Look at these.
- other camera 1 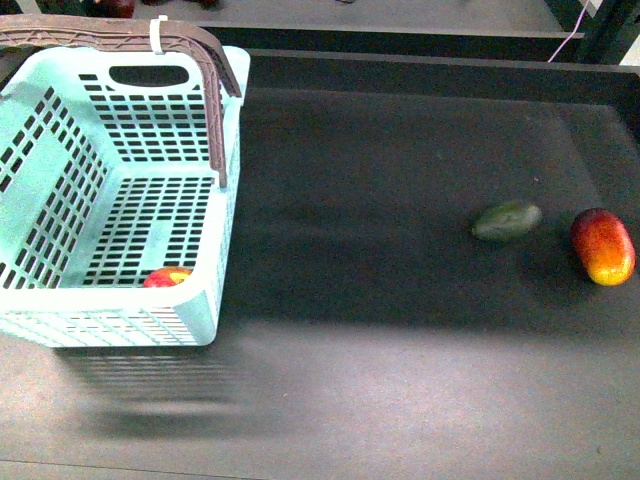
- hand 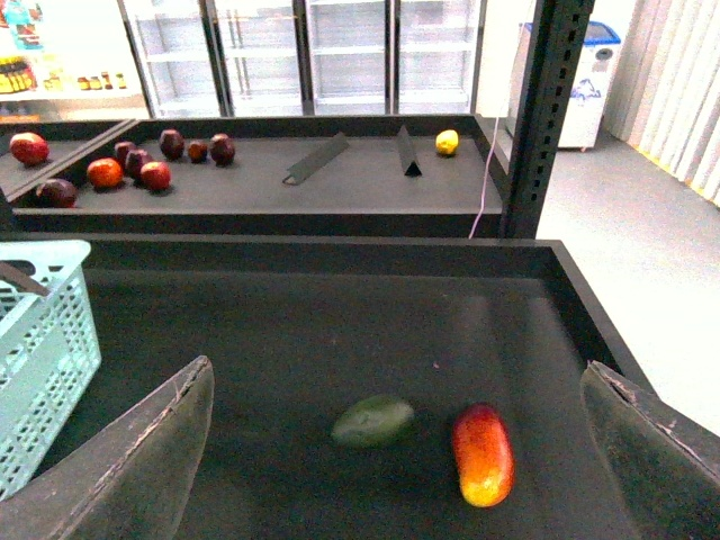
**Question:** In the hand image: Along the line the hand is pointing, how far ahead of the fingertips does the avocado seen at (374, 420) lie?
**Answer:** ~28.3 cm

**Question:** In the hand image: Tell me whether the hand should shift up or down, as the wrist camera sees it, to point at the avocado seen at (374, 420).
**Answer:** down

